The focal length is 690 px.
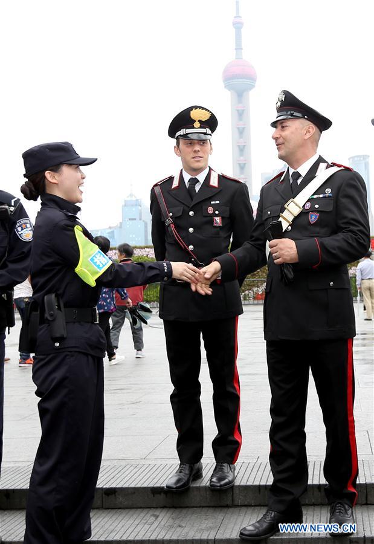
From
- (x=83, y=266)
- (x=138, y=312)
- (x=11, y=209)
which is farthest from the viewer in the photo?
(x=138, y=312)

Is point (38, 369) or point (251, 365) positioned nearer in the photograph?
point (38, 369)

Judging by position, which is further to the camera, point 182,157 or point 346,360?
point 182,157

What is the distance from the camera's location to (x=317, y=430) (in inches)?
218

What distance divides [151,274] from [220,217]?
0.74 meters

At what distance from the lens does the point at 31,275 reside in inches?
146

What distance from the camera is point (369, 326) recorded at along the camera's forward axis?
53.6 ft

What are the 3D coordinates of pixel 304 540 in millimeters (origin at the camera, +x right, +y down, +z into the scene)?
(605, 1377, 3553)

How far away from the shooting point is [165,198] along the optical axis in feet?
14.4

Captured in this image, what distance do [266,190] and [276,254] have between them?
21.5 inches

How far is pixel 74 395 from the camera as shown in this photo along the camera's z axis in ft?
11.3

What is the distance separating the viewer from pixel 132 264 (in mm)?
3750

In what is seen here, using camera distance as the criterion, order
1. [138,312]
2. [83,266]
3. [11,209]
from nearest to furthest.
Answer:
[83,266] → [11,209] → [138,312]

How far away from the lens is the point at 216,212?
4281 millimetres

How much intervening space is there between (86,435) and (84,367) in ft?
1.14

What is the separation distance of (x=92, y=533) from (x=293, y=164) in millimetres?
2335

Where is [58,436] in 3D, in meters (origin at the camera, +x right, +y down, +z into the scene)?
(-0.64, 0.82, 3.44)

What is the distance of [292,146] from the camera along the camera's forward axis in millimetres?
3754

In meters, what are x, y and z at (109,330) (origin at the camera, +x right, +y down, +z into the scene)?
(-1.20, 0.90, 10.62)

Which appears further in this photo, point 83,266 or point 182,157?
point 182,157

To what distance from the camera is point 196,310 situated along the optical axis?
163 inches

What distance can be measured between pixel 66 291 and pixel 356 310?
19407 mm

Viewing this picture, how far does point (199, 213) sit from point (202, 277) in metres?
0.47
